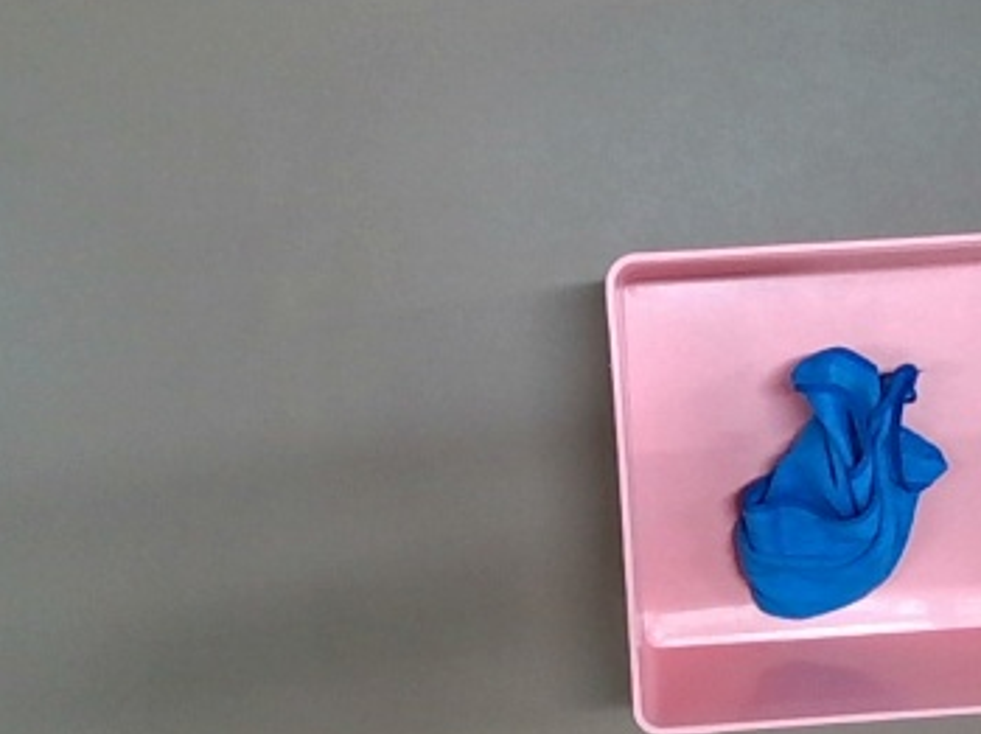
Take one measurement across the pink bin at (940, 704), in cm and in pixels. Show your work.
Physical span ≈ 25.5 cm
Opposite edges: (938, 240), (967, 712)
Span in the image = √((967 - 938)² + (712 - 240)²) = 473 px
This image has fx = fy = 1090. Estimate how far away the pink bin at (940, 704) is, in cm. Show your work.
Distance = focal length · physical span / span in the image = 1090 · 25.5 / 473 = 58.8 cm
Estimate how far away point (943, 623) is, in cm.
64.0
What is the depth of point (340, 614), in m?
0.640
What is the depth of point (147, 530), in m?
0.634
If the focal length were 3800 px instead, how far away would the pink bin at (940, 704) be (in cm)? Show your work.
Distance = focal length · physical span / span in the image = 3800 · 25.5 / 473 = 204.9 cm
